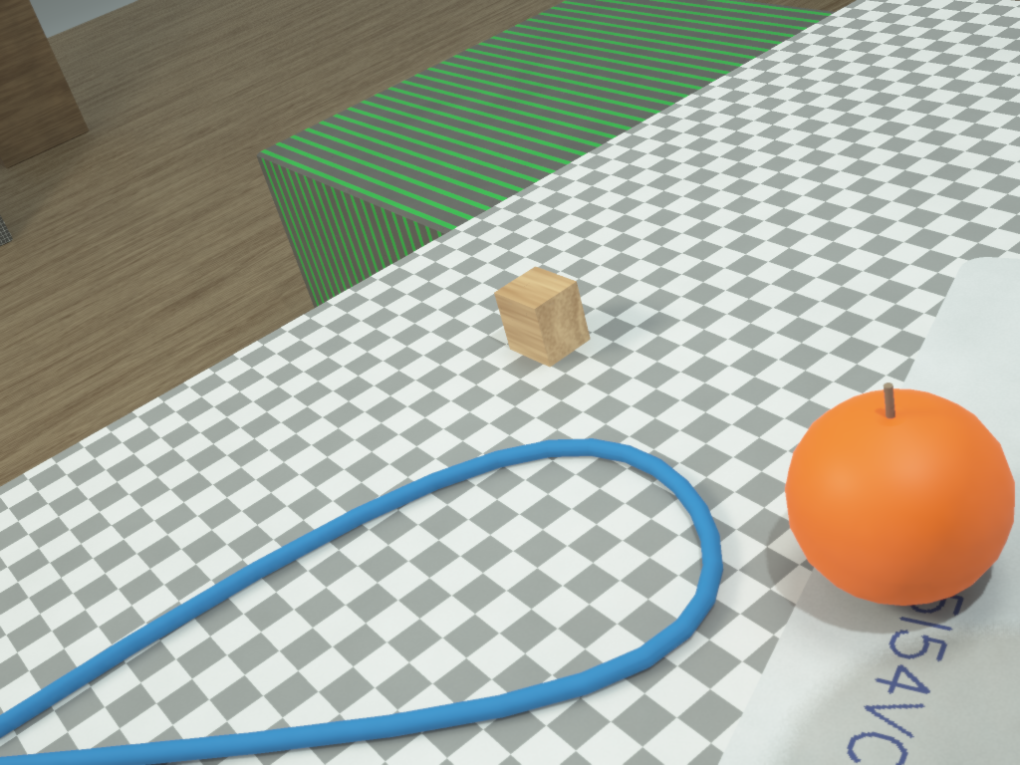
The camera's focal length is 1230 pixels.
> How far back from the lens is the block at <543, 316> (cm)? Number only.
47.7
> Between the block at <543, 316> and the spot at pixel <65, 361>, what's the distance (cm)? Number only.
194.2
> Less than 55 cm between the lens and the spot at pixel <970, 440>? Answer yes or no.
yes
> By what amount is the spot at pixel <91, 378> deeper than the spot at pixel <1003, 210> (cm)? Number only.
165.6
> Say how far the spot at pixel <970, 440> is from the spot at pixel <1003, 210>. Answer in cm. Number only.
21.9
